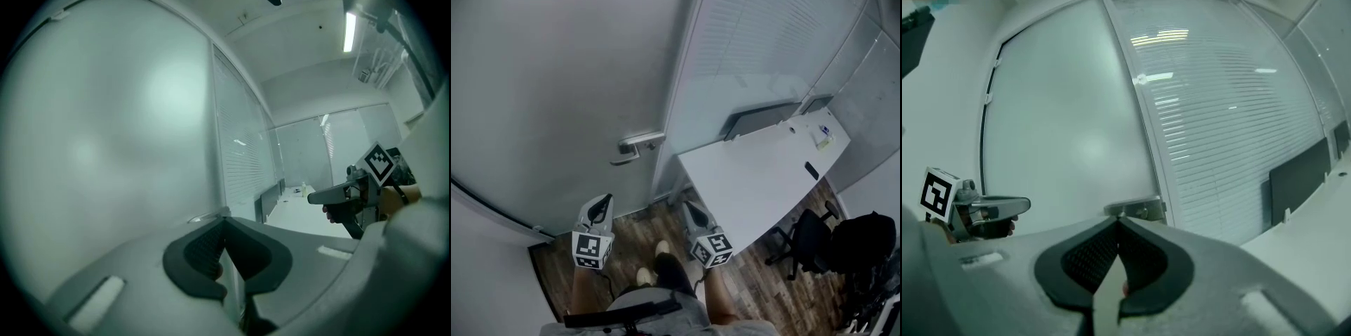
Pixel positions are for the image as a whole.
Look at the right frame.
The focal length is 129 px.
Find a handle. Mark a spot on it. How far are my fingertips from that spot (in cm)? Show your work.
Where the fingertips would meet: pixel (1113, 211), depth ≈ 10.7 cm
Handle: pixel (1135, 208), depth ≈ 34.2 cm
Ahead = object depth - fingertip depth = 34.2 - 10.7 = 23.5 cm
Right of the fingertips ≈ 4.7 cm
Down from the fingertips ≈ 10.7 cm
Total distance = √(ahead² + right² + down²) = √(23.5² + 4.7² + 10.7²) = 26.2 cm
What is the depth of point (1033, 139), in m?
0.487
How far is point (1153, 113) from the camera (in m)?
0.427
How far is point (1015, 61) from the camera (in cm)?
58.5
